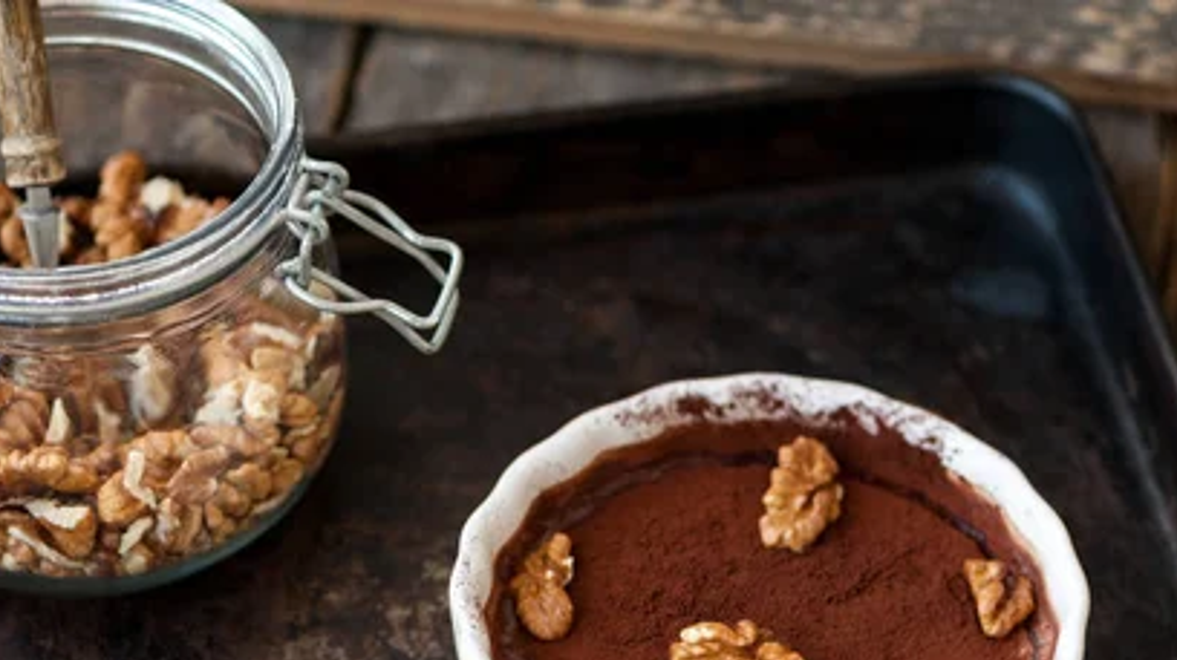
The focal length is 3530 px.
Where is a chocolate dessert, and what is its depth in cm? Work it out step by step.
Pixel: (771, 612)
Edges: (494, 595), (1054, 629)
Size in pixels = √((1054 - 494)² + (629 - 595)²) = 561 px
True size ≈ 11.4 cm
Depth = focal length · true size / size in pixels = 3530 · 11.4 / 561 = 71.7 cm
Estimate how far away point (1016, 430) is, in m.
0.782
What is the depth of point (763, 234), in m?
0.827
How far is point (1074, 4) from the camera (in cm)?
89.2
